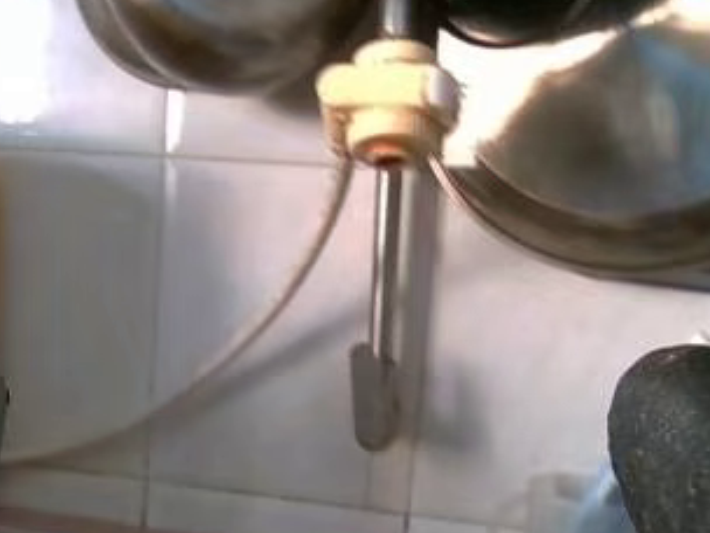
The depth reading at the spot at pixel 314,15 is 0.548 m.
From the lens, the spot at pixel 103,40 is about 0.631 m away.
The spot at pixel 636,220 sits 0.566 m from the camera.
